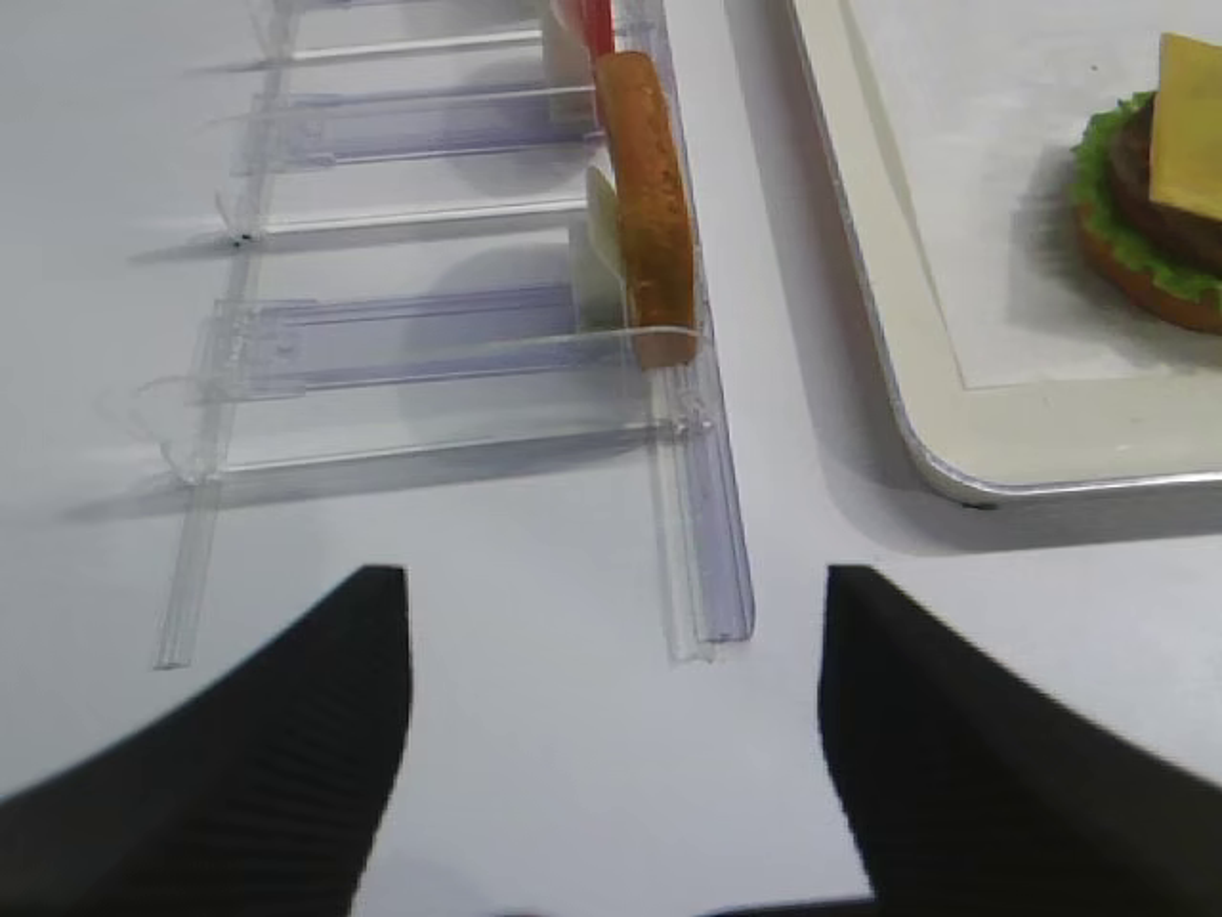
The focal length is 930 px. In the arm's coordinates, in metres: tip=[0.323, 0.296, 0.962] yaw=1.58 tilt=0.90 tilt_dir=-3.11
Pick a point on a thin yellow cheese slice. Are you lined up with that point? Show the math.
Thin yellow cheese slice: at (1186, 161)
Going straight down, the gripper lands at: (628, 809)
Offset right in the image ≈ 0.186 m
Offset up in the image ≈ 0.188 m
Image right, in the arm's axes = (cos(yaw), sin(yaw)) = (cos(1.58), sin(1.58)) = (-0.009, 1.000)
Image up, in the arm's axes = (-sin(yaw), cos(yaw)) = (-1.000, -0.009)
Move = offset right * image right + offset up * image up = 0.186 * (-0.009, 1.000) + 0.188 * (-1.000, -0.009) = (-0.190, 0.184) m
Target = tip + move = (0.323, 0.296) + (-0.190, 0.184) = (0.133, 0.480) m
Length of the move = sqrt((-0.190)^2 + 0.184^2) = 0.264 m
Lined up (within 0.02 m)? 0.264 >= 0.02, so no
